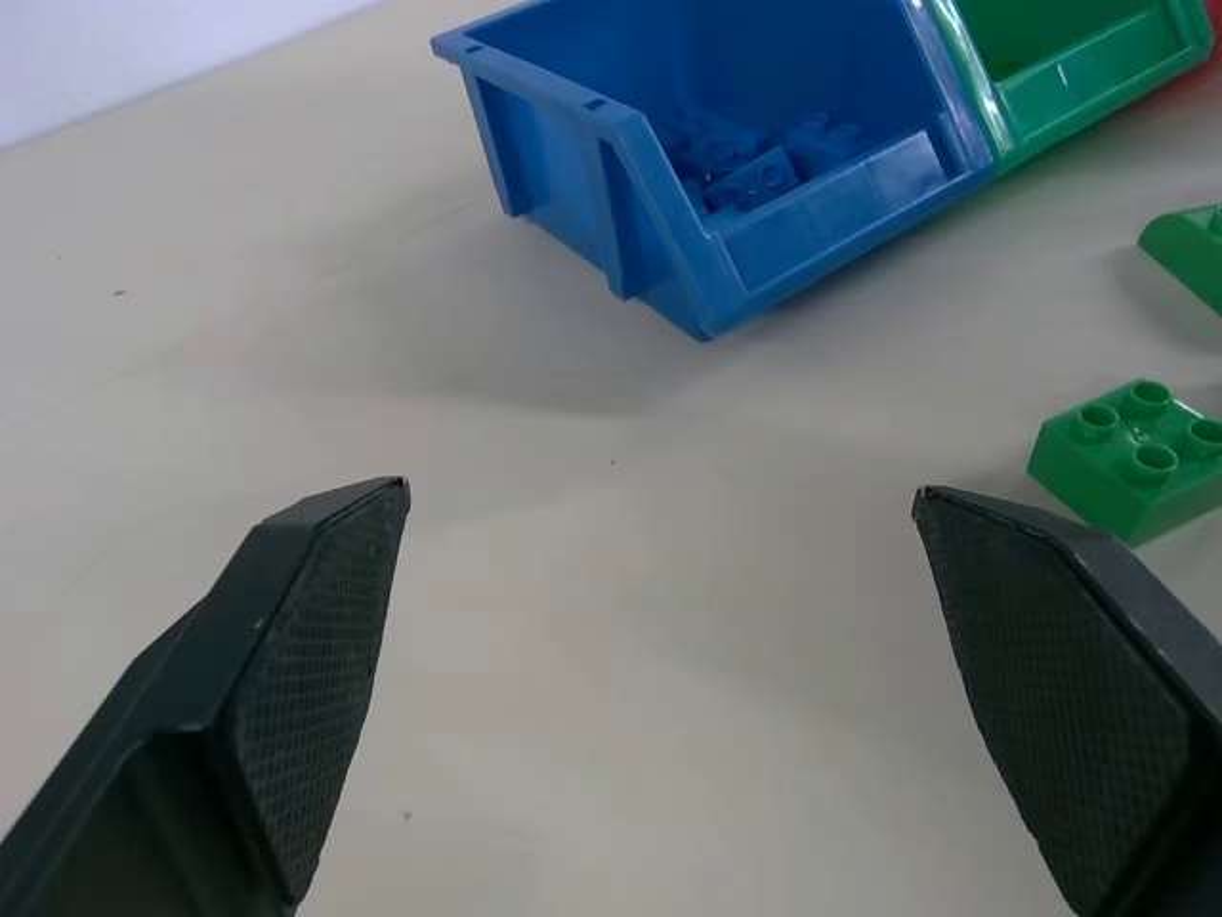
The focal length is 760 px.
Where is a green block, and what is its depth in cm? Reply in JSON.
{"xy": [1131, 459], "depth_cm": 17.1}
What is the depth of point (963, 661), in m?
0.090
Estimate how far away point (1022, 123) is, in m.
0.260
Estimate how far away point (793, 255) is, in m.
0.232
